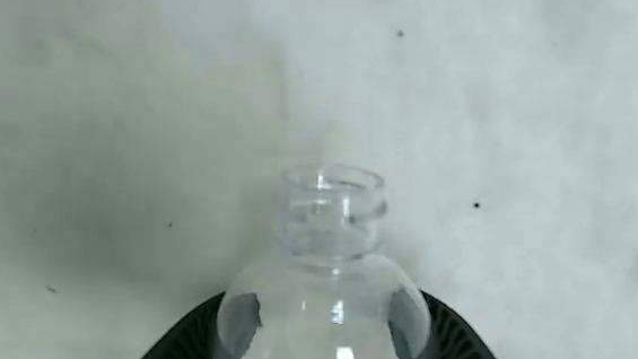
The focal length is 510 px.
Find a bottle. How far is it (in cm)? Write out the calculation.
Pixel: (323, 322)
Opposite edges: (219, 342), (427, 342)
Apparent span = 427 - 219 = 208 px
Actual span ~ 4.7 cm
Depth = focal length * actual span / apparent span = 510 * 4.7 / 208 = 11.5 cm
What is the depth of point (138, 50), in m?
0.10
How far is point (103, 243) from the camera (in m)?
0.12
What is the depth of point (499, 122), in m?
0.11
